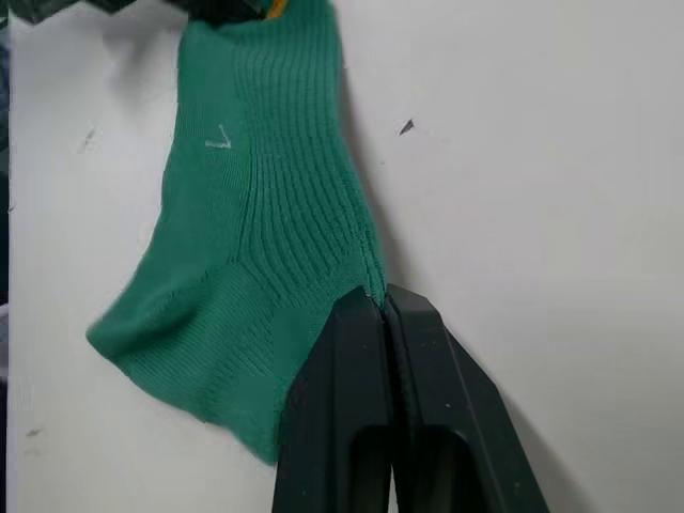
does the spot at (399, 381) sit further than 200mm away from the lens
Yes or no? no
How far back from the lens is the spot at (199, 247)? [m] 0.134m
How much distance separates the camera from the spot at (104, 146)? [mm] 195mm
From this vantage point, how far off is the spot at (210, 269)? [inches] 5.0in
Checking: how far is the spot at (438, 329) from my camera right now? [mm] 72mm
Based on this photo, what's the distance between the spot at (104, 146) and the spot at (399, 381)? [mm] 190mm
